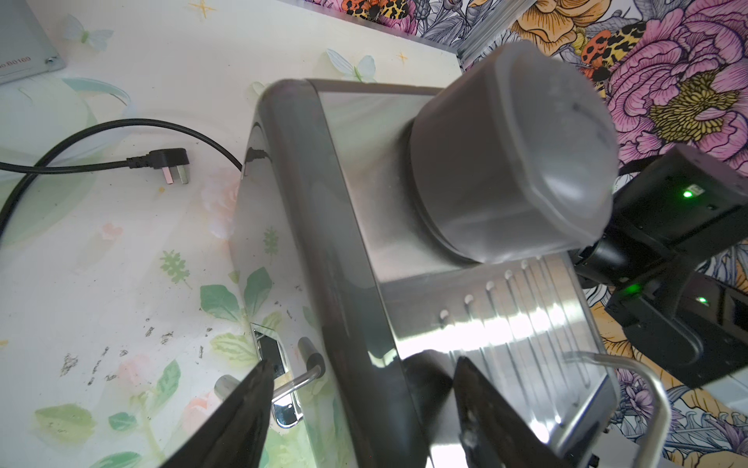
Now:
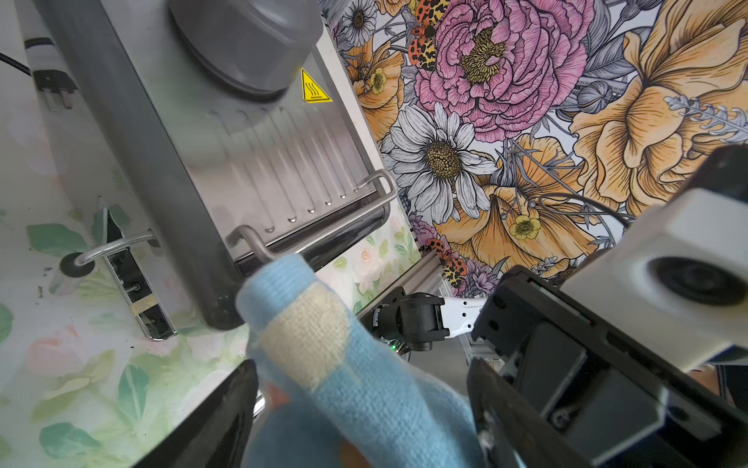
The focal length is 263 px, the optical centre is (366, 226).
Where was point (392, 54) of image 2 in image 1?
hidden
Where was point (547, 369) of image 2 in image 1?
out of view
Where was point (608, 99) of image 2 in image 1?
out of view
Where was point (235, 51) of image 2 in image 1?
[494, 239]
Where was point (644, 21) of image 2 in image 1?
out of view
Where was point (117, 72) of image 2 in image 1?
[352, 277]
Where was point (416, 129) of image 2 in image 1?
hidden
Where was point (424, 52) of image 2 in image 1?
hidden
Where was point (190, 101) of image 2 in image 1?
[417, 294]
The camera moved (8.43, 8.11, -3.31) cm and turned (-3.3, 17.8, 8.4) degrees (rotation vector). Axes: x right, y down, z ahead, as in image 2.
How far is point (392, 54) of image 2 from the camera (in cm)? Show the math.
Match in image 1: hidden, so can't triangulate
Estimated depth ~ 72.4 cm
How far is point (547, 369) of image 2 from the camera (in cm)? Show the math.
Match in image 1: out of view, so can't triangulate
Estimated depth ~ 12.5 cm
